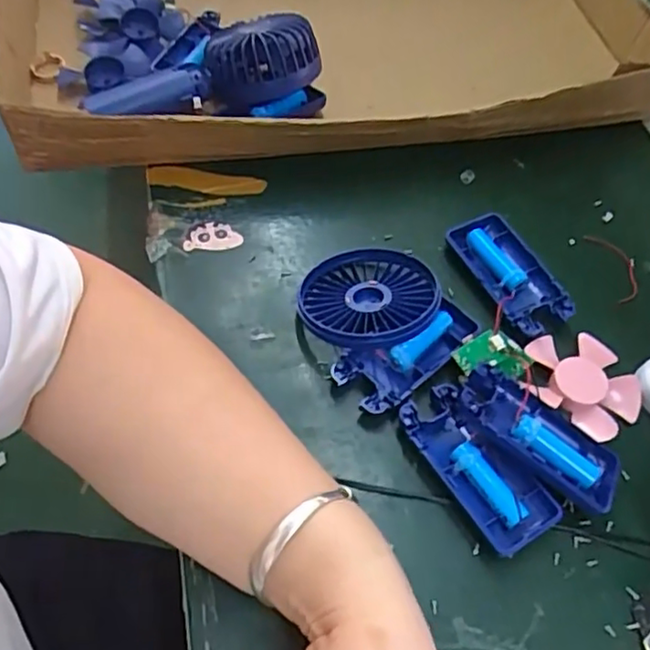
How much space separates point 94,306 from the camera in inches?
12.60

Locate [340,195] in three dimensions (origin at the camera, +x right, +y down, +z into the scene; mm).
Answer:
(12, -97, 474)

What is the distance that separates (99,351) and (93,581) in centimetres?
25.3

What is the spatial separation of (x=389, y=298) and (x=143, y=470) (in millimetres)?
181

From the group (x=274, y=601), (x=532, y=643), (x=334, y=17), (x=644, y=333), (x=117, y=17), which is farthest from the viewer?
(x=334, y=17)

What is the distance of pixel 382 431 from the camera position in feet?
1.21

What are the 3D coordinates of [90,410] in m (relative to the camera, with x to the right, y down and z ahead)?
(-0.112, 0.041, 0.303)

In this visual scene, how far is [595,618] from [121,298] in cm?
29.0

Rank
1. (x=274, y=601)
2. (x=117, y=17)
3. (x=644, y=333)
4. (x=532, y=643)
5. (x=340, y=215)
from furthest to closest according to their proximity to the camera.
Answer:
(x=117, y=17), (x=340, y=215), (x=644, y=333), (x=532, y=643), (x=274, y=601)

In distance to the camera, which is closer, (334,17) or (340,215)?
(340,215)

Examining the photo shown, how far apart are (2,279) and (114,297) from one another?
0.07m

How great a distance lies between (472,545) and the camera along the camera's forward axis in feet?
1.08

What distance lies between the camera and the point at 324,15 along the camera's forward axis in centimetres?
69.7

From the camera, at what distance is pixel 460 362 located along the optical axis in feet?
1.23

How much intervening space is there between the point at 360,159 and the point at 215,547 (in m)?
0.31

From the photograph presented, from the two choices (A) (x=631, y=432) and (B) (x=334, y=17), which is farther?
(B) (x=334, y=17)

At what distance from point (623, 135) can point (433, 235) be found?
203 millimetres

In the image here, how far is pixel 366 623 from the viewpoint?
0.793 feet

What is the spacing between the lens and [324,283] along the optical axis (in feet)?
1.33

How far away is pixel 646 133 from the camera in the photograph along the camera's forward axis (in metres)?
0.52

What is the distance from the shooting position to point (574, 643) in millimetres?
309

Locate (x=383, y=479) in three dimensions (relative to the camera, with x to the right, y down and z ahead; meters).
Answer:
(0.032, 0.085, 0.347)

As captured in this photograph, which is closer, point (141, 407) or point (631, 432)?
point (141, 407)
